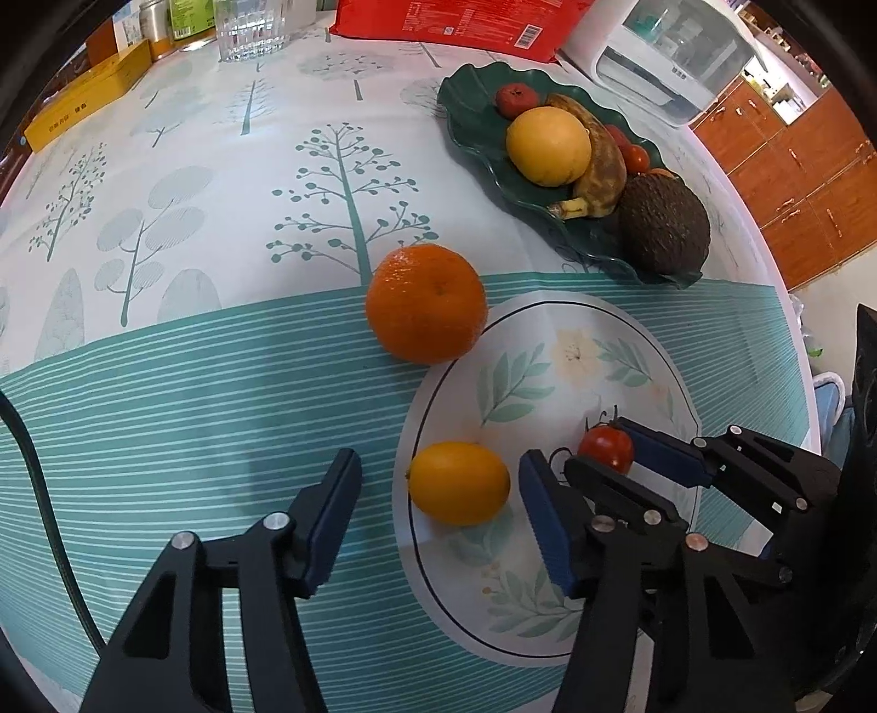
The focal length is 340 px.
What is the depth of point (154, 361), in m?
0.112
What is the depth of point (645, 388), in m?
0.172
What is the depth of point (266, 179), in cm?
14.8
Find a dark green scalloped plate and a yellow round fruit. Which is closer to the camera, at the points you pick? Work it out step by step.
Dark green scalloped plate: pixel (476, 127), depth ≈ 17.5 cm
Yellow round fruit: pixel (461, 484), depth ≈ 10.7 cm
Depths: 10.7 < 17.5
Closer: yellow round fruit
